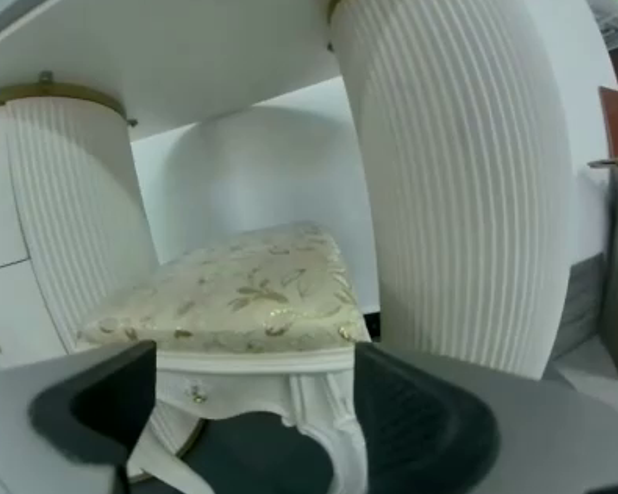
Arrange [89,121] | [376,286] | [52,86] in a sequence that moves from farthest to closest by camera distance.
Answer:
[376,286] > [89,121] > [52,86]

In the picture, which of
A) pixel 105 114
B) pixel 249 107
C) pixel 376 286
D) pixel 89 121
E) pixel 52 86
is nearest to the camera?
pixel 52 86

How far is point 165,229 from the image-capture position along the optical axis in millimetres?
641

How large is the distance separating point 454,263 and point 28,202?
52.0 cm

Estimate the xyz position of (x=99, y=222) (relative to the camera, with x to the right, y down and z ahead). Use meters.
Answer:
(-0.307, -0.032, 0.259)

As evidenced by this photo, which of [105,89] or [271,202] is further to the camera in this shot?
[271,202]

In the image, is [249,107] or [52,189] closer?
[52,189]

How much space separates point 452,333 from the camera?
0.271 metres

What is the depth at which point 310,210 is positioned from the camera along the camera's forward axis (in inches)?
25.35

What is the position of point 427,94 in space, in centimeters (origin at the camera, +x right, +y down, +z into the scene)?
(12.2, -14.1, 20.0)

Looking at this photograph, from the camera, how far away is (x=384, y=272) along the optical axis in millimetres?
359

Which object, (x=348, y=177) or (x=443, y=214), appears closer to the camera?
(x=443, y=214)

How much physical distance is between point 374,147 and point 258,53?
0.849ft

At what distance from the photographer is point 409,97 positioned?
8.42 inches

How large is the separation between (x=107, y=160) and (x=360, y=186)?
0.585 metres

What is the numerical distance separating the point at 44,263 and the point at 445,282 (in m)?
0.499

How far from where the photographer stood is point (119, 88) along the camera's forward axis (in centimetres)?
26.0

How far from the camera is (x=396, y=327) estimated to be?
350 millimetres

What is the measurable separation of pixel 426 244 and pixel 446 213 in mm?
44

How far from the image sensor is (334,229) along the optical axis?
2.157 ft

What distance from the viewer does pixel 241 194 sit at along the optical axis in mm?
626

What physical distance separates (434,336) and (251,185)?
538 millimetres

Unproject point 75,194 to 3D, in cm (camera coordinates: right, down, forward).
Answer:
(-31.9, -7.0, 22.0)
